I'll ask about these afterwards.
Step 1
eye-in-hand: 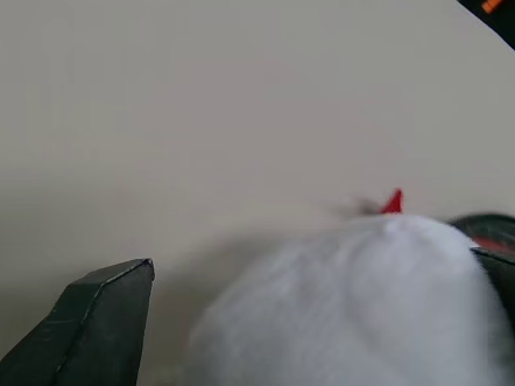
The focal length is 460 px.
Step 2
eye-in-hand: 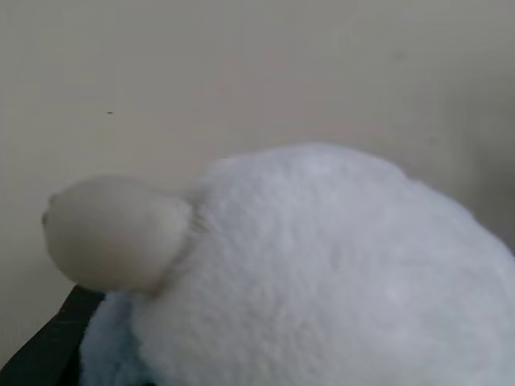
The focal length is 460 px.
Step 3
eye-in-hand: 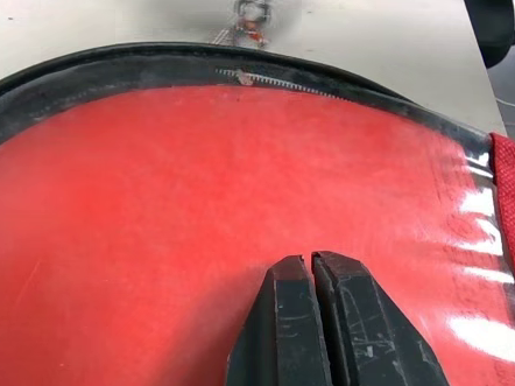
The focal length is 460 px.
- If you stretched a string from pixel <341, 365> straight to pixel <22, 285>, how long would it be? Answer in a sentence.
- Measured in 3D, the distance from pixel <341, 365> to pixel <22, 285> is 2.9 inches.
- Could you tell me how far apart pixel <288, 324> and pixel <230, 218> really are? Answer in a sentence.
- The estimated distance from pixel <230, 218> to pixel <288, 324> is 2.1 inches.
